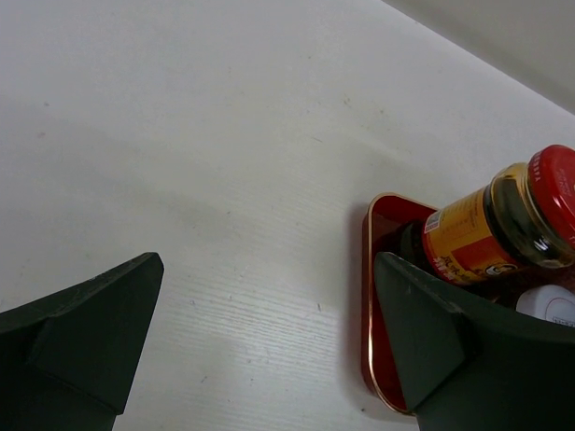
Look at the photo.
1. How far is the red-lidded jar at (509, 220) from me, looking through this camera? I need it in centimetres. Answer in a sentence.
The red-lidded jar at (509, 220) appears at a camera distance of 20.9cm.
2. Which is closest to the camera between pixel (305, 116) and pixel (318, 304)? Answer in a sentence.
Of pixel (305, 116) and pixel (318, 304), the camera is closer to pixel (318, 304).
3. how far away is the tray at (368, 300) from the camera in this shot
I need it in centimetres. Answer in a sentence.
From where the picture was taken, the tray at (368, 300) is about 26.1cm away.
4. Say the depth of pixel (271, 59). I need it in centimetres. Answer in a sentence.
Seen from the camera, pixel (271, 59) lies at a depth of 34.5cm.
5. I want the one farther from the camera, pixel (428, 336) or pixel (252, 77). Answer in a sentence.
Of pixel (428, 336) and pixel (252, 77), the one sitting further away is pixel (252, 77).
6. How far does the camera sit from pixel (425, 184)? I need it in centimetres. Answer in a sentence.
The estimated depth of pixel (425, 184) from the camera is 36.5cm.
